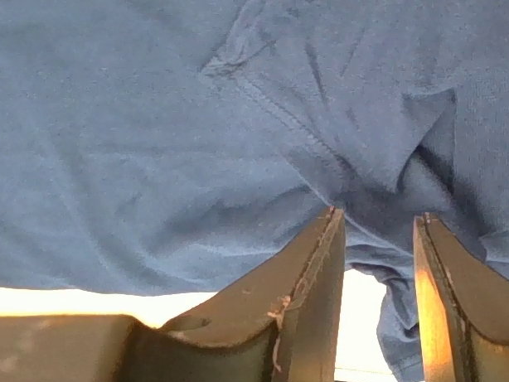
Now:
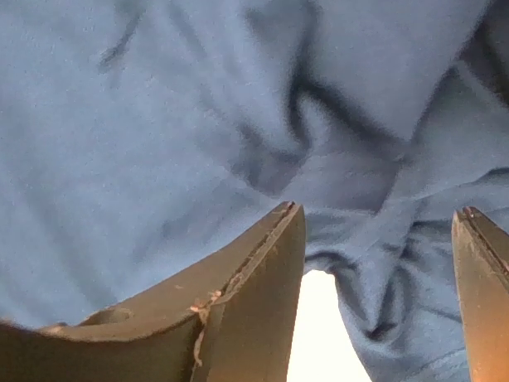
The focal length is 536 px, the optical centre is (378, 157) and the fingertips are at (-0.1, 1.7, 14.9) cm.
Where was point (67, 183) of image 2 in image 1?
[110, 145]
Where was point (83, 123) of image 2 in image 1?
[159, 103]
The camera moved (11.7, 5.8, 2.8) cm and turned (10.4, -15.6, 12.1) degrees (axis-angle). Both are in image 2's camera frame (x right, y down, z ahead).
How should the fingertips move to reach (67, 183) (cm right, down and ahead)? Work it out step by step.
In image 1: (110, 145)
Lens distortion: small
Corrected for the turn = (110, 145) rotated by (-10.4, 15.6, -12.1) degrees = (283, 278)
Parallax in x = 283 - 67 = 216 px
Pixels from centre = 283 - 378 = -95 px
Depth = (focal length * move right - pixels from centre * move ahead) / parallax = (536 * 11.7 - (-95) * 2.8) / 216 = (6271.2 - (-266)) / 216 = 6537.2 / 216 = 30.3 cm
Right of the camera = (x - centre x) * depth / focal length = (67 - 378) * 30.3 / 536 = -17.6 cm
Down from the camera = (y - centre y) * depth / focal length = (183 - 157) * 30.3 / 536 = 1.5 cm
Offset = (right, down, depth) - fingertips = (-17.6, 1.5, 30.3) - (-0.1, 1.7, 14.9) = (-17.5, -0.2, 15.4) cm
Between the fingers? no
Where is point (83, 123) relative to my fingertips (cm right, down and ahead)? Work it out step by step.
In image 1: (159, 103)
Lens distortion: small
Corrected for the turn = (159, 103) rotated by (-10.4, 15.6, -12.1) degrees = (319, 230)
Parallax in x = 319 - 83 = 236 px
Pixels from centre = 319 - 378 = -59 px
Depth = (focal length * move right - pixels from centre * move ahead) / parallax = (536 * 11.7 - (-59) * 2.8) / 236 = (6271.2 - (-165.2)) / 236 = 6436.4 / 236 = 27.3 cm
Right of the camera = (x - centre x) * depth / focal length = (83 - 378) * 27.3 / 536 = -15.0 cm
Down from the camera = (y - centre y) * depth / focal length = (123 - 157) * 27.3 / 536 = -1.7 cm
Offset = (right, down, depth) - fingertips = (-15.0, -1.7, 27.3) - (-0.1, 1.7, 14.9) = (-14.9, -3.4, 12.4) cm
Between the fingers? no
